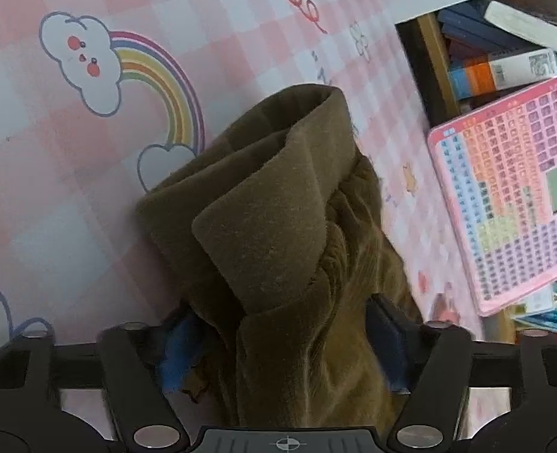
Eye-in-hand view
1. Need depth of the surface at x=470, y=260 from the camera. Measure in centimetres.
57.3 cm
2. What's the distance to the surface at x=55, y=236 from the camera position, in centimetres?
12.3 cm
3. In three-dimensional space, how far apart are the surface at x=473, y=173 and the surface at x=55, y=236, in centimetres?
50.5 cm
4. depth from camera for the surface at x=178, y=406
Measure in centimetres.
15.1 cm
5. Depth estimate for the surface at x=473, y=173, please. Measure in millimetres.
517 mm
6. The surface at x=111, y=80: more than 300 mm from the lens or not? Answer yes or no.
no
